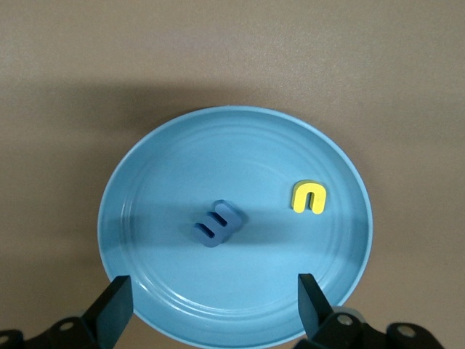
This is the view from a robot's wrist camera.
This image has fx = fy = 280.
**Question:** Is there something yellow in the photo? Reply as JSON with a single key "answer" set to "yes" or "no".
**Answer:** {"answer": "yes"}

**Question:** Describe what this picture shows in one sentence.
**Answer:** A light blue plate holding a yellow letter-shaped piece and a darker blue one sits on a plain tan surface, with two black gripper fingers at the bottom of the view.

**Question:** Estimate the sideways and vertical offset of the blue plate at [145, 182] from the gripper's line of sight. (in centimetres) A rough figure will do. Reply in plain English.
**Answer:** The move is 5 centimetres left and 5 centimetres up.

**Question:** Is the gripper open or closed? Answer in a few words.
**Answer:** It is open.

